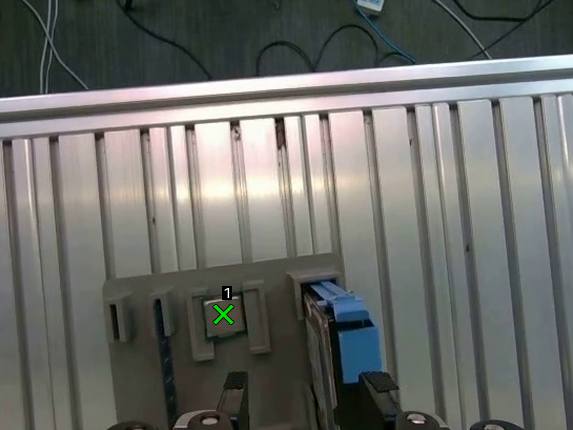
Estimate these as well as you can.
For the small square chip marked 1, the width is 0.03 metres.
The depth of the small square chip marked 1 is 0.35 metres.
